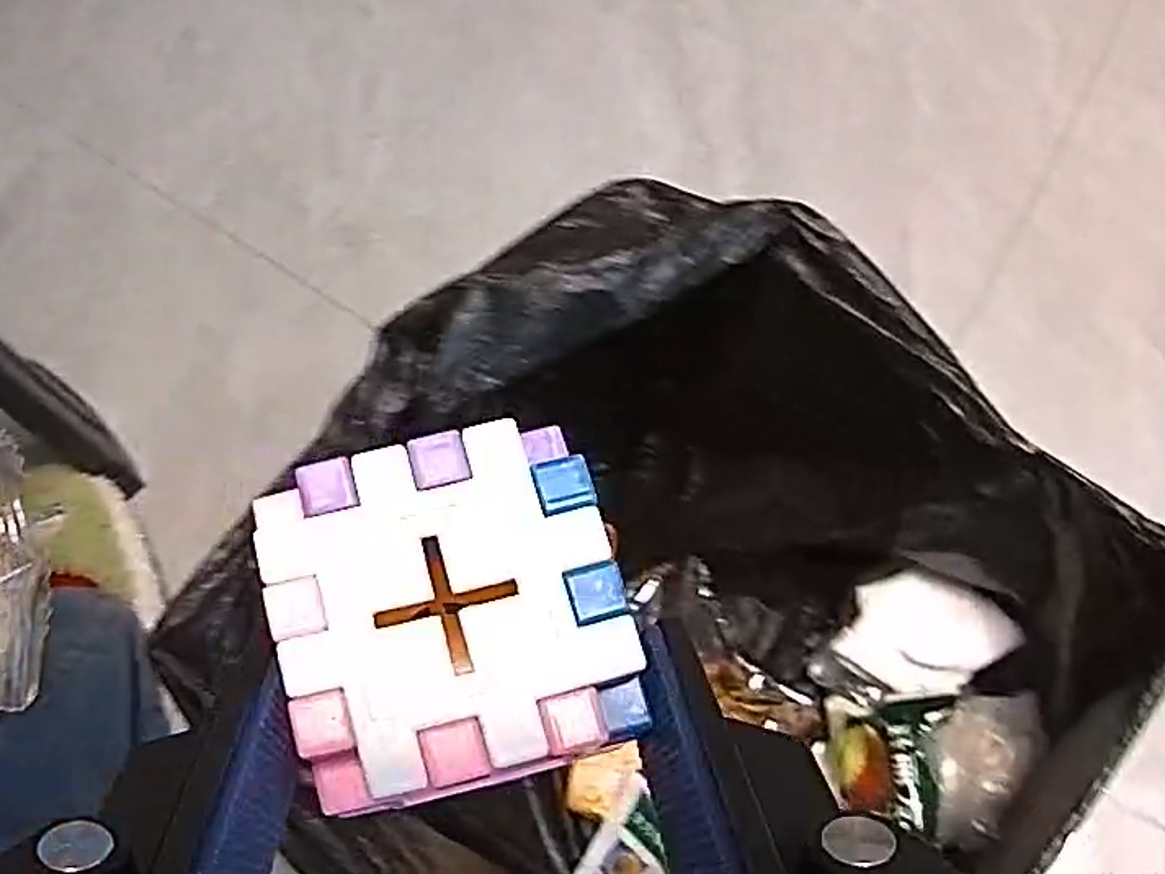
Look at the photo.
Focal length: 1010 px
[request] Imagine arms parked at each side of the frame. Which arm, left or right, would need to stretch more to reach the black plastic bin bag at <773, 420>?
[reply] Left.
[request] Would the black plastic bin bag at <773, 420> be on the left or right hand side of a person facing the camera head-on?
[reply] Left.
